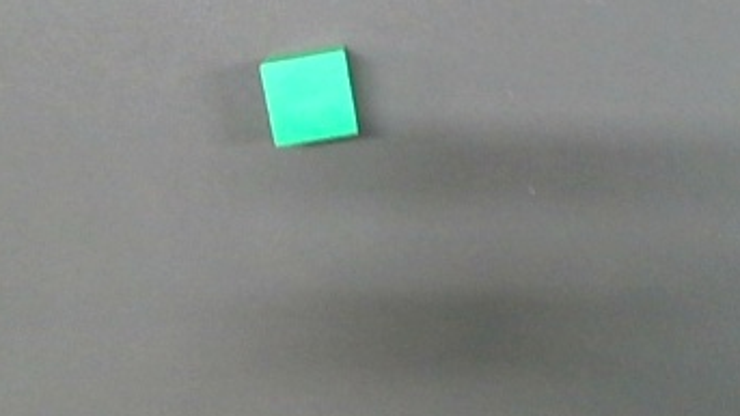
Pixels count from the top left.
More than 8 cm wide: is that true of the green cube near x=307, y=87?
no
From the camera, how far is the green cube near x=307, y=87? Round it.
about 34 cm
